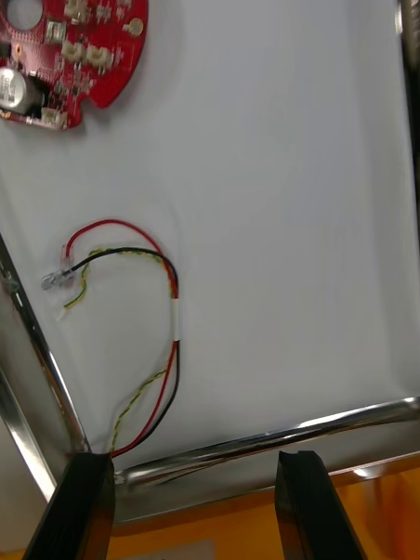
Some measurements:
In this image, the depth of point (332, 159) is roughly 184 millimetres.
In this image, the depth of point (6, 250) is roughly 185 millimetres.
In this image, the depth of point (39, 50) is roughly 153 millimetres.
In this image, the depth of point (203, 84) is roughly 170 millimetres.
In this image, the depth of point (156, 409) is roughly 217 millimetres.
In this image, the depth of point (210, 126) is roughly 175 millimetres.
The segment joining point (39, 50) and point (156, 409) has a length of 191 millimetres.
